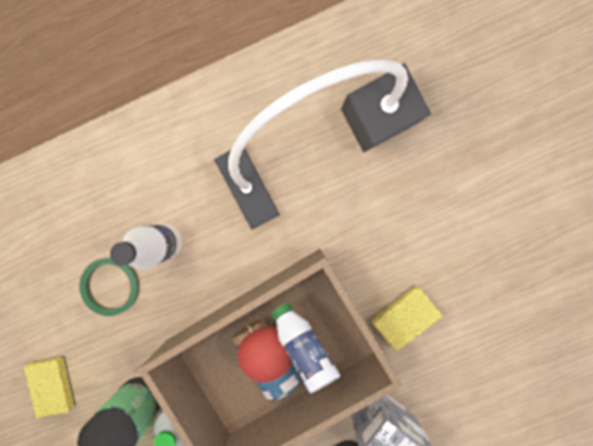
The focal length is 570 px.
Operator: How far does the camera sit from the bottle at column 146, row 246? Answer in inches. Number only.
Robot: 29.5
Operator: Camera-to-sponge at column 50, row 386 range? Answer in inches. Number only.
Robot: 35.1
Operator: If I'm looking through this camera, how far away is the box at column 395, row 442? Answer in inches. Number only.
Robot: 30.1
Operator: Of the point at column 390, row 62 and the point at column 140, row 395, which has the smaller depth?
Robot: point at column 390, row 62
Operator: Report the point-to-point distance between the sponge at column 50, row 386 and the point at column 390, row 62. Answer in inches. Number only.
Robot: 28.3
